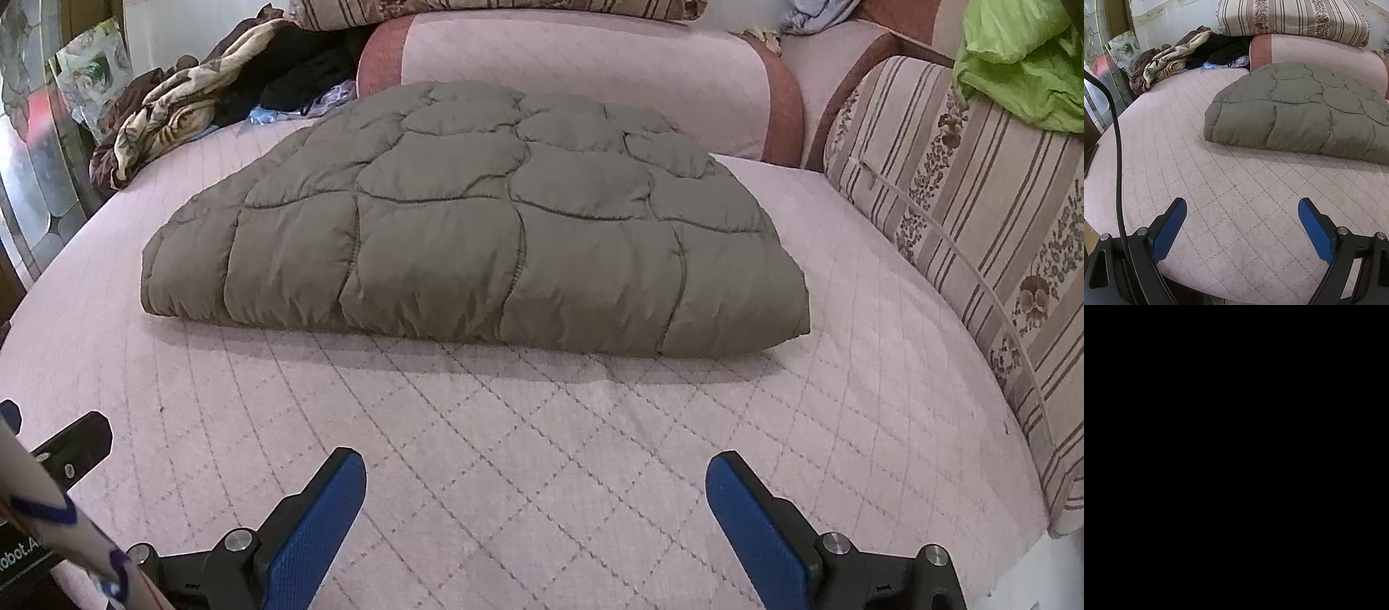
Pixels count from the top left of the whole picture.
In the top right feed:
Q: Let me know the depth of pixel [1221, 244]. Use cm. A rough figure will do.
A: Its depth is about 17 cm.
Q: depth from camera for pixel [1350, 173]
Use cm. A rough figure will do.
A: I'd say 22 cm.
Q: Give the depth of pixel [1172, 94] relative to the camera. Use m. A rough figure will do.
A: Maybe 0.54 m.
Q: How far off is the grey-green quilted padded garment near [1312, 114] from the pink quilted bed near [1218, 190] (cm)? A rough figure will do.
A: It's about 19 cm.
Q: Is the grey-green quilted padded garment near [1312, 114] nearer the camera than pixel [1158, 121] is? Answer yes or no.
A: Yes.
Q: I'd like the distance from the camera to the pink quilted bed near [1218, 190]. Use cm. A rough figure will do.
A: Estimated at 23 cm.
